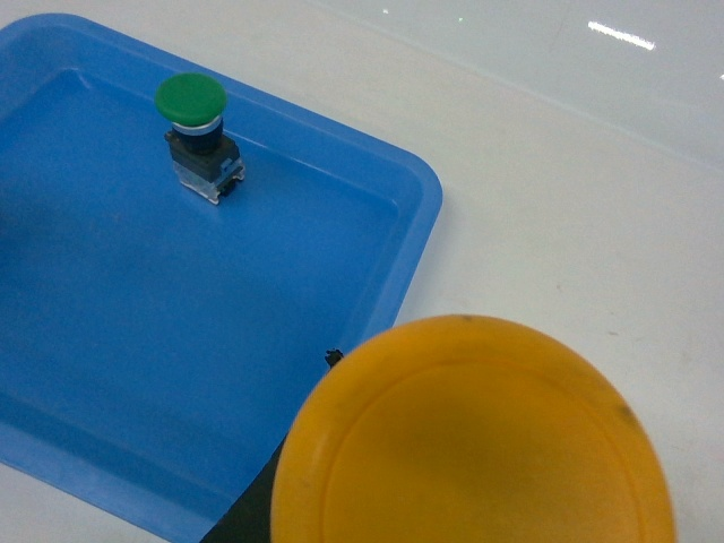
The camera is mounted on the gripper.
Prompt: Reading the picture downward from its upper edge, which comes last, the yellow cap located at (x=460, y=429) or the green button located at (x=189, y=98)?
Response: The yellow cap

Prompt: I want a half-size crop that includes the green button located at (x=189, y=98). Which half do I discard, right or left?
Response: Right

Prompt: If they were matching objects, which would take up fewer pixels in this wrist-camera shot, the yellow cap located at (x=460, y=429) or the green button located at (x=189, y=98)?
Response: The green button

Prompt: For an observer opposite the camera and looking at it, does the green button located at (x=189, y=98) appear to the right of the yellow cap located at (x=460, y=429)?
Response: Yes

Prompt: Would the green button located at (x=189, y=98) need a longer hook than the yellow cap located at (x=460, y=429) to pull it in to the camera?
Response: Yes

